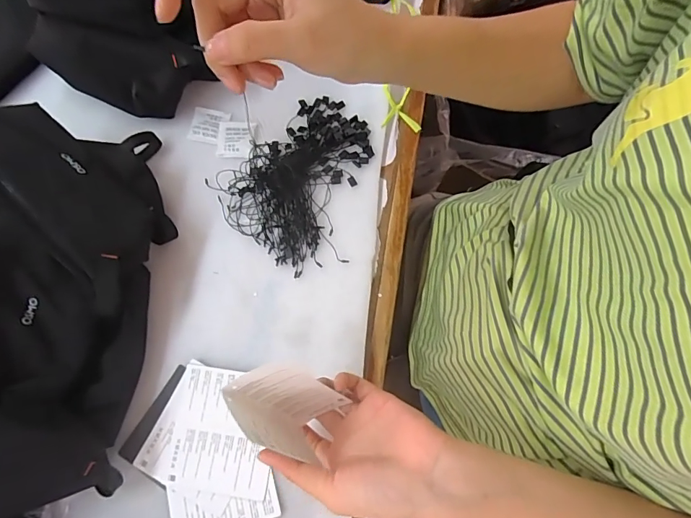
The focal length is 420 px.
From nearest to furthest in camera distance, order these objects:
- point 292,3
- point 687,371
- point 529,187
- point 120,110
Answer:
point 687,371
point 292,3
point 529,187
point 120,110

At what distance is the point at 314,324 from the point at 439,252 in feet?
0.514

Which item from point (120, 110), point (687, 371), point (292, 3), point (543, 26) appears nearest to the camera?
point (687, 371)

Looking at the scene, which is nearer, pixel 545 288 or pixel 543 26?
pixel 545 288

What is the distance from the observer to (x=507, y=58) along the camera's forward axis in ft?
1.021

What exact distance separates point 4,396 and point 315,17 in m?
0.346

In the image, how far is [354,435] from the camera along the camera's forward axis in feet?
1.009

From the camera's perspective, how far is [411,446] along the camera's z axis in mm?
266

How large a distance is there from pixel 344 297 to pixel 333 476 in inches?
6.68

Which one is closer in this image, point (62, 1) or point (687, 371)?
point (687, 371)

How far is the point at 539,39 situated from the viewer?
31.9cm

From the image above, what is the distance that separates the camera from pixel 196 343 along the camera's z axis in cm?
39.0

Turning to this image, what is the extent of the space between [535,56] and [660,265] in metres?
0.188

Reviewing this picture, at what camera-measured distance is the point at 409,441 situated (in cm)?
27.0

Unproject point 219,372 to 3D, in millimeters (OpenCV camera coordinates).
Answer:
(-114, 103, 378)

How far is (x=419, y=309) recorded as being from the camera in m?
0.439

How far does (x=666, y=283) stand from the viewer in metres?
0.214

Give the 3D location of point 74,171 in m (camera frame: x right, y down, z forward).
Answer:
(-0.235, -0.076, 0.359)

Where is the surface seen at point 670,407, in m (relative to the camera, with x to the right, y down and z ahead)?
(0.155, 0.071, 0.203)

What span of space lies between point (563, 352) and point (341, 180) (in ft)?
0.852

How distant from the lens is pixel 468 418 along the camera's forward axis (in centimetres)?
36.7

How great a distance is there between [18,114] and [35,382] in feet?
0.769
